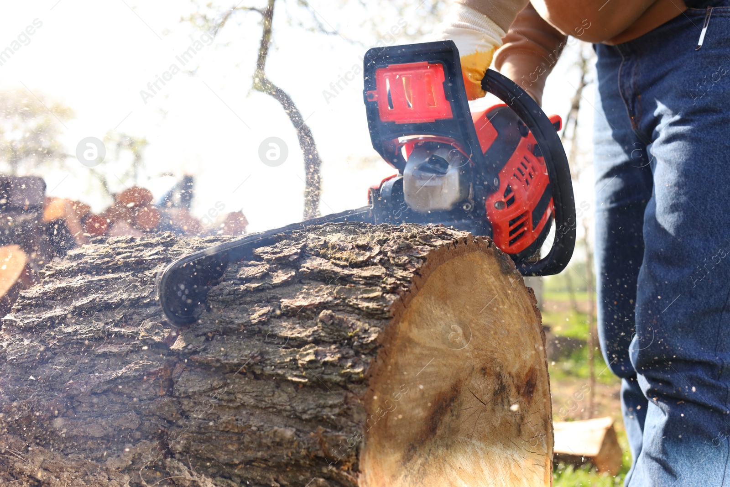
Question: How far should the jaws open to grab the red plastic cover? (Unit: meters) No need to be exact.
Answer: 0.09 m

